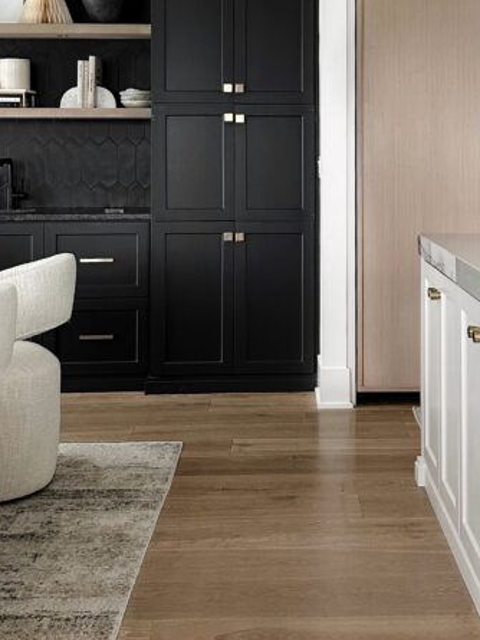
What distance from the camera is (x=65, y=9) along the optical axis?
16.3 ft

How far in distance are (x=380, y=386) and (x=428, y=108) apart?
1.27m

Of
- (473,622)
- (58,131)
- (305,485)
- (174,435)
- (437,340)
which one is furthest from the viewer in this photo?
(58,131)

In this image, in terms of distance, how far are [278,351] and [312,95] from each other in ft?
3.95

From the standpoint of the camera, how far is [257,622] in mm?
2577

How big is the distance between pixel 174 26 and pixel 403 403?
2.02 m

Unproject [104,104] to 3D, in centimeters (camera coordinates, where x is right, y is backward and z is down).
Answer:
(-68, -509, -108)

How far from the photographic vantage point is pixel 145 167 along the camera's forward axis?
528 centimetres

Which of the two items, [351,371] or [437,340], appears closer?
[437,340]

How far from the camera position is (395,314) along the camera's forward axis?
4.62m

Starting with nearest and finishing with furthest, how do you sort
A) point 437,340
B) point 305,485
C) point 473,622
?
point 473,622 < point 437,340 < point 305,485

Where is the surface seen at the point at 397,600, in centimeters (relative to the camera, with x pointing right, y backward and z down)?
(40, -266, 69)

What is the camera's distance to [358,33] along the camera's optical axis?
4.41 meters

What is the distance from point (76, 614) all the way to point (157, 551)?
0.43m

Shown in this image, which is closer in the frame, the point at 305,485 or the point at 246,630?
the point at 246,630

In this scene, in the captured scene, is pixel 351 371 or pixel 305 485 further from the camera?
pixel 351 371

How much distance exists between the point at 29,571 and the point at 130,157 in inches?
111

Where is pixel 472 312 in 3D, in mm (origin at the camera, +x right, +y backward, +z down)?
(554, -2422, -17)

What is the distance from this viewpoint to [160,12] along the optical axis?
461 centimetres

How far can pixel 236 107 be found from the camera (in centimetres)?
465

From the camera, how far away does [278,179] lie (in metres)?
4.71

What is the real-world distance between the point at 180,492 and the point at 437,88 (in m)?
2.12

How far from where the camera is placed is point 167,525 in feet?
10.6
